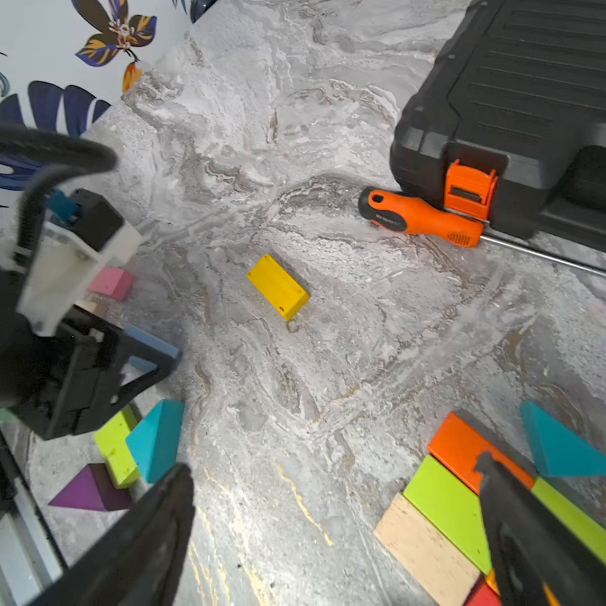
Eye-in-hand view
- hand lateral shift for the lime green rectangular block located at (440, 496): 6.5 cm right
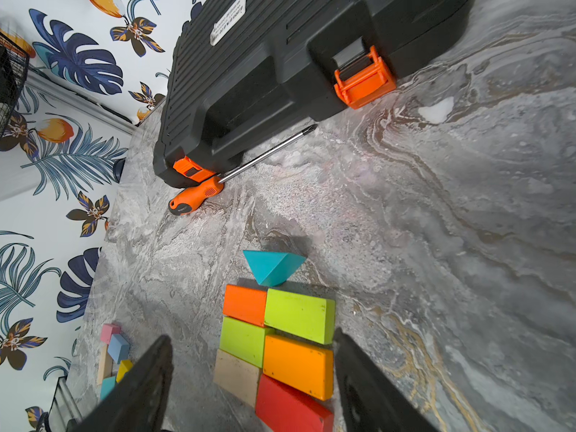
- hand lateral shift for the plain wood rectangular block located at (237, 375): 1.7 cm left
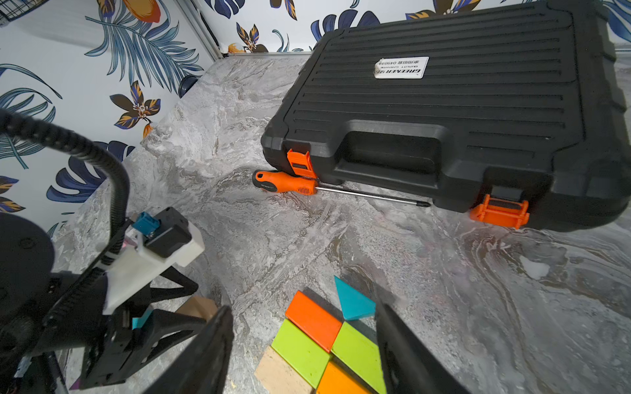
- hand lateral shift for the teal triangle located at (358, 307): 5.1 cm right
